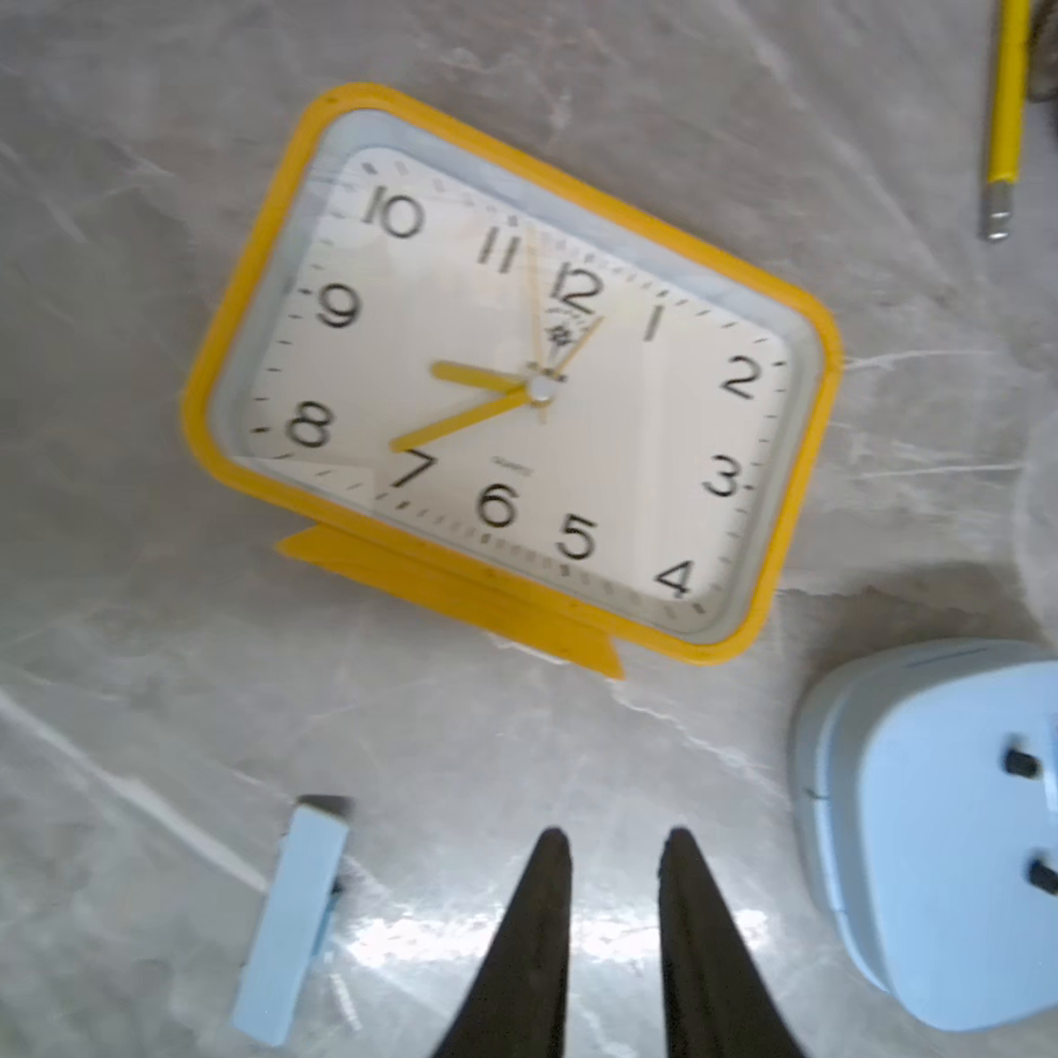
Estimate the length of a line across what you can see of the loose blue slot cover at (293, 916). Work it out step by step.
True size ≈ 1.9 cm
Endpoints: (263, 908), (328, 927)
Size in the image = √((328 − 263)² + (927 − 908)²) = 68 px
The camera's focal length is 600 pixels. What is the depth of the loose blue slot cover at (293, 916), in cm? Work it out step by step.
Depth = focal length × true size / size in the image = 600 × 1.9 / 68 = 16.8 cm
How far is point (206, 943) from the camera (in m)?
0.165
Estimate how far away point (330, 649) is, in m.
0.174
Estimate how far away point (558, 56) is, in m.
0.193
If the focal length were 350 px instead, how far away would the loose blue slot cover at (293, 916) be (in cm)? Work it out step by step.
Depth = focal length × true size / size in the image = 350 × 1.9 / 68 = 9.8 cm
